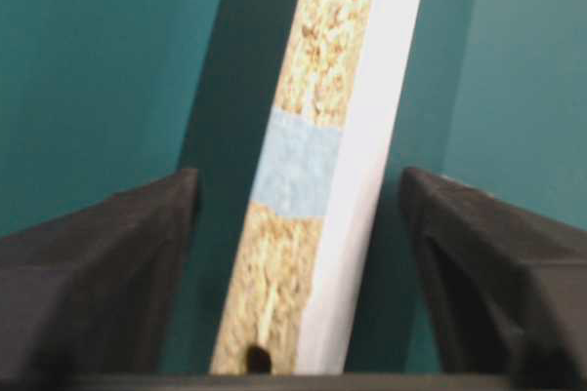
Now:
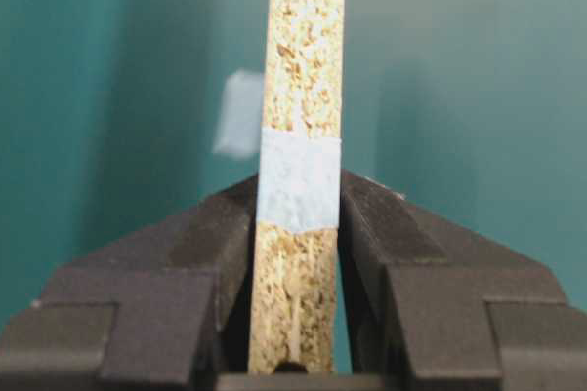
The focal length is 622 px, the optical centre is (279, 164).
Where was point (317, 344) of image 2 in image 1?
moved
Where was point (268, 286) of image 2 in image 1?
moved
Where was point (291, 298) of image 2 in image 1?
moved
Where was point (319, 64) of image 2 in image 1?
moved
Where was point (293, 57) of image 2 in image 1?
moved
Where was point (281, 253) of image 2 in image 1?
moved
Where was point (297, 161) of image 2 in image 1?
moved
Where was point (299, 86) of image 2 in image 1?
moved
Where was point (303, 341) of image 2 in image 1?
moved
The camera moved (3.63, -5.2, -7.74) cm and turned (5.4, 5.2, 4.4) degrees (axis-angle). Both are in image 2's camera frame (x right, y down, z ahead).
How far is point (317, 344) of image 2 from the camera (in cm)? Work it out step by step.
Same point in image 1: it moved, so can't triangulate
Estimated depth ≈ 10.9 cm
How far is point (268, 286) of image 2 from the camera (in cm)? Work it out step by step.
Same point in image 1: it moved, so can't triangulate
Estimated depth ≈ 11.0 cm
